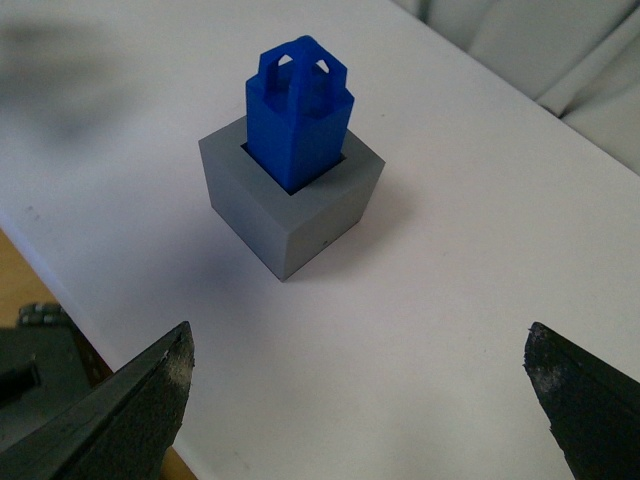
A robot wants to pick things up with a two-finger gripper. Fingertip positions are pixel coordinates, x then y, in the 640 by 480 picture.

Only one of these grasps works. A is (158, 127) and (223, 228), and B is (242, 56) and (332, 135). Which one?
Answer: B

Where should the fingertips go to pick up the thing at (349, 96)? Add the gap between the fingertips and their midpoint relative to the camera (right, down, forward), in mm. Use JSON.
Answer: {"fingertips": [[235, 73], [362, 94]], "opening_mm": 71, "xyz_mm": [-11, -89, 220]}

